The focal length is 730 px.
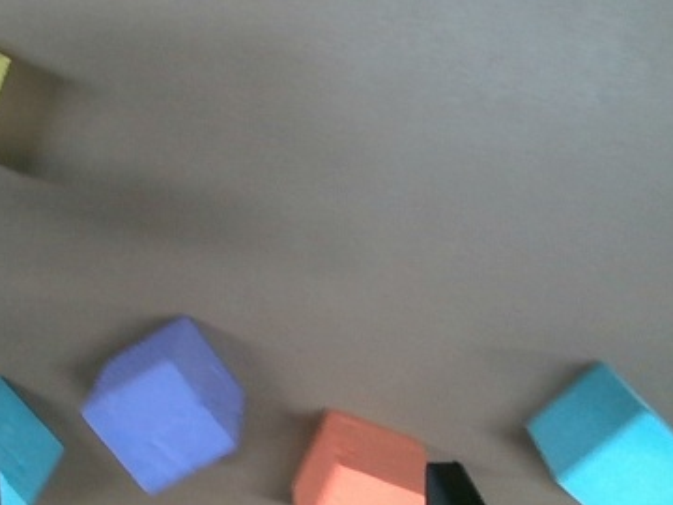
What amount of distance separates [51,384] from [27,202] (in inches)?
4.47

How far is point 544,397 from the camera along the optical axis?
44.5 centimetres

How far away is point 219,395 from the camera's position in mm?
399

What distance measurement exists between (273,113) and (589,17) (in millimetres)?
171

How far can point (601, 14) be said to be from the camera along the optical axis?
382 mm

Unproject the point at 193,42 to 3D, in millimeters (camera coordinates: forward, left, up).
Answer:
(376, 77, 112)

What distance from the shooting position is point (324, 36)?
37.8 cm

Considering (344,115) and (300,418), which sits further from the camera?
(300,418)

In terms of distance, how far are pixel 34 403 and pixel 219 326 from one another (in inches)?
4.99

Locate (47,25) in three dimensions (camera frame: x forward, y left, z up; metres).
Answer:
(0.369, 0.155, 0.122)

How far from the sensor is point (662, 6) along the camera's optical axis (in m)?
0.382

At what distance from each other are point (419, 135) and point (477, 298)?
0.100 m

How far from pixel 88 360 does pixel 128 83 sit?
167 millimetres

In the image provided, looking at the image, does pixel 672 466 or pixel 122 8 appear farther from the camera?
pixel 672 466

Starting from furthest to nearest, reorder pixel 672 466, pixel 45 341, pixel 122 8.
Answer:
pixel 45 341 → pixel 672 466 → pixel 122 8

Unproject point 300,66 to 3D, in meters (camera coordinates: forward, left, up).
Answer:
(0.382, 0.020, 0.099)

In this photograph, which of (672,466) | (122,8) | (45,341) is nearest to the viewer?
(122,8)

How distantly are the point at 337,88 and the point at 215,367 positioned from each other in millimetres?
171

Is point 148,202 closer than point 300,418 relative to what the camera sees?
Yes

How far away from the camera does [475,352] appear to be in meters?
0.435

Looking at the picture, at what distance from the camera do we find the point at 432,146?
0.398 meters

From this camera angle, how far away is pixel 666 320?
0.434 m

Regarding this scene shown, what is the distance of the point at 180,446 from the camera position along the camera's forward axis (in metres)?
0.381
